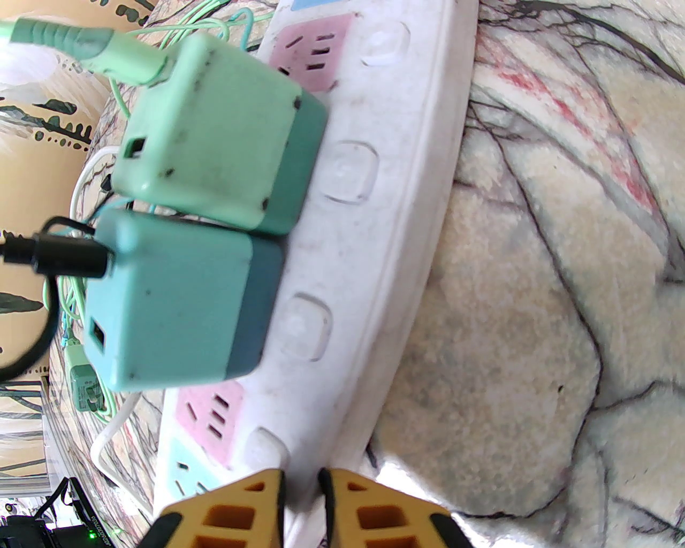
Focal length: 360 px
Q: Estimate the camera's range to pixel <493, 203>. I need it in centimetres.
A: The camera is 9.3 cm from pixel <493, 203>.
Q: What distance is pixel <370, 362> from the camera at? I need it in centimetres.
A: Somewhere near 8.5 cm.
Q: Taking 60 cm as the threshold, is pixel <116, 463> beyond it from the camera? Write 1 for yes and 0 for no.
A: 0
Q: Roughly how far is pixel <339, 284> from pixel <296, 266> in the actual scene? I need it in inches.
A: ~0.6 in
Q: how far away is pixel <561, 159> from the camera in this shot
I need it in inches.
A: It's roughly 3.1 in from the lens.
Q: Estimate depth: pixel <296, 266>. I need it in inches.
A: 3.7 in from the camera.
